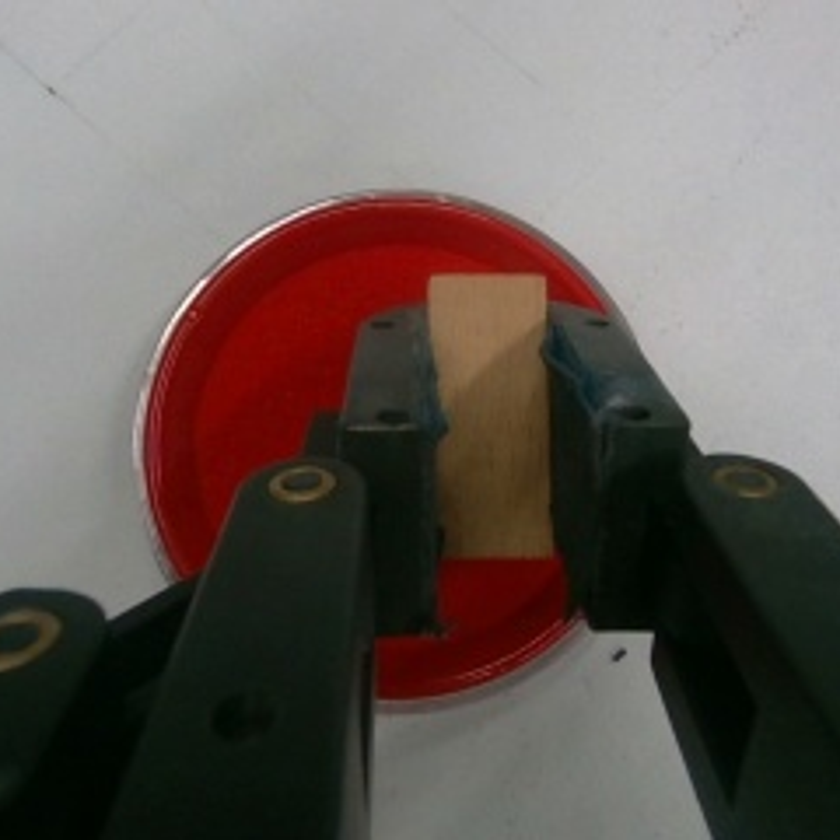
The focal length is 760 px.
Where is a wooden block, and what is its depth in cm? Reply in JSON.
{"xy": [488, 306], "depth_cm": 9.9}
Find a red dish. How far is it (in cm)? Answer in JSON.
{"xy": [337, 264], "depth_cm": 11.8}
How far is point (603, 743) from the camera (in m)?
0.12
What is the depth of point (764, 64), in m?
0.14
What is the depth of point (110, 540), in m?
0.12
